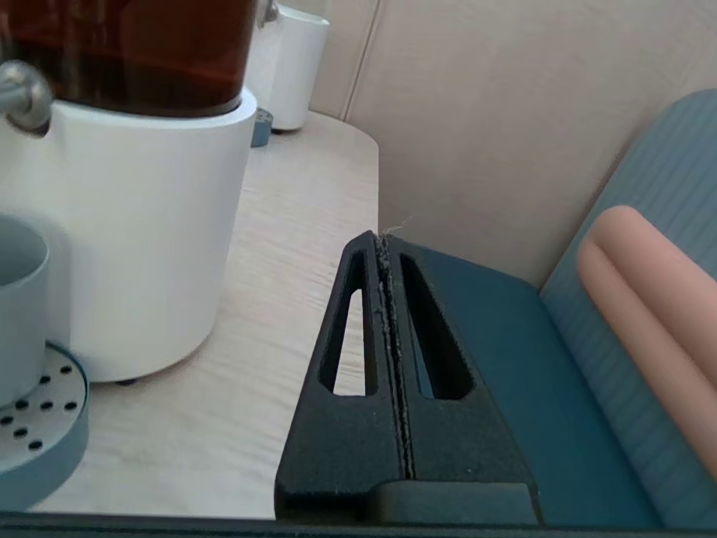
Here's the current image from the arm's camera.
Query: I'd like the distance from the camera to the spot at pixel (710,455). A rough figure will do. Use a full sentence.
Result: Measured from the camera, the spot at pixel (710,455) is 82 cm away.
Query: which one is more distant the spot at pixel (517,70) or the spot at pixel (664,362)
Use a full sentence.
Result: Out of the spot at pixel (517,70) and the spot at pixel (664,362), the one further from the camera is the spot at pixel (517,70).
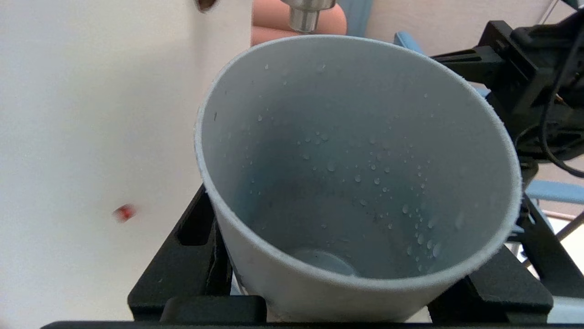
Query: I'd like the distance from the camera to the cup located at (356,173). A rough figure will do. Use a full sentence.
Result: Measured from the camera, the cup located at (356,173) is 13 cm away.
Query: which one is more distant the spot at pixel (524,101) or the spot at pixel (340,236)
Use a full sentence.
Result: Out of the spot at pixel (524,101) and the spot at pixel (340,236), the one further from the camera is the spot at pixel (524,101).
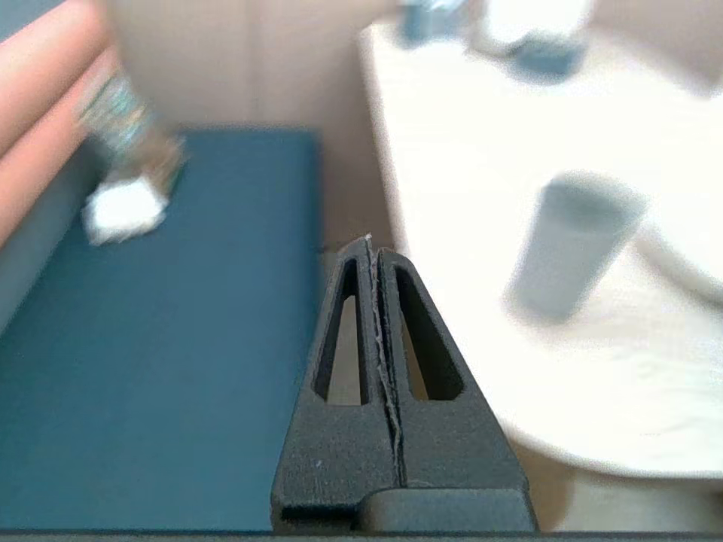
Query: I'd like the distance from the camera to the cup located at (571,243). A rough figure will do. Use a full sentence.
Result: Measured from the camera, the cup located at (571,243) is 41 cm away.
Query: which one is more distant the spot at pixel (194,95) or the spot at pixel (24,120)
Use a full sentence.
Result: Out of the spot at pixel (194,95) and the spot at pixel (24,120), the one further from the camera is the spot at pixel (194,95).
